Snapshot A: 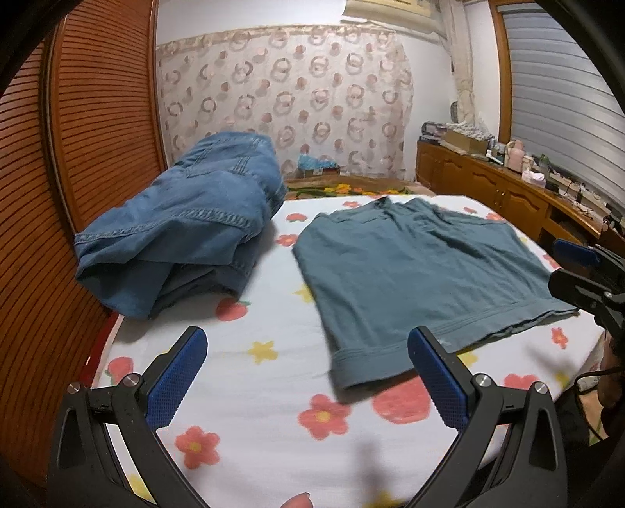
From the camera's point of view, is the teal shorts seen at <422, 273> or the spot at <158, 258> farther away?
The teal shorts seen at <422, 273>.
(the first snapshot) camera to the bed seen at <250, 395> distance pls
About 0.154 meters.
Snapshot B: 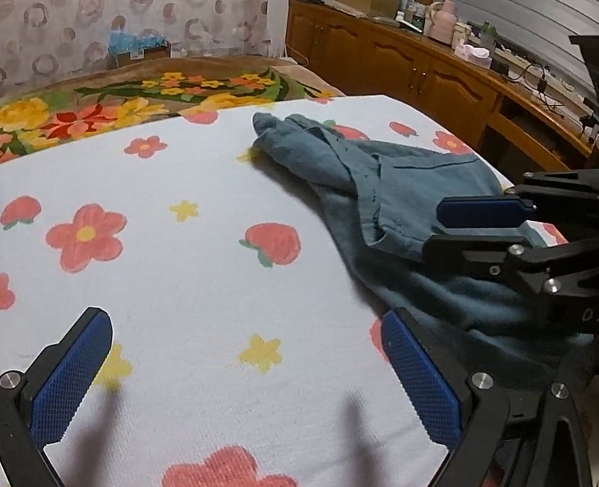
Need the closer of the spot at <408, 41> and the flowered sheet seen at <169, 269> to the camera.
The flowered sheet seen at <169, 269>.
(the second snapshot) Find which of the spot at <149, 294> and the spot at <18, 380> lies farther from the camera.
The spot at <149, 294>.
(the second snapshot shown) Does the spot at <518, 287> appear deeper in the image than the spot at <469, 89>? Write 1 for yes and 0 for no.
0
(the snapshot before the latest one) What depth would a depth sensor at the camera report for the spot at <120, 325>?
About 0.202 meters.
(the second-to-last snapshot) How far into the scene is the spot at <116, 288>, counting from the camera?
About 0.186 meters.
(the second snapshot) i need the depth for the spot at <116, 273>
About 0.157 meters.
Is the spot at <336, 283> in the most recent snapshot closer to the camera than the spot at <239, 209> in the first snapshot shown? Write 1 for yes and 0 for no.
1
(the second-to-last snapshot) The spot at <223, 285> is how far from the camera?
About 0.232 meters.
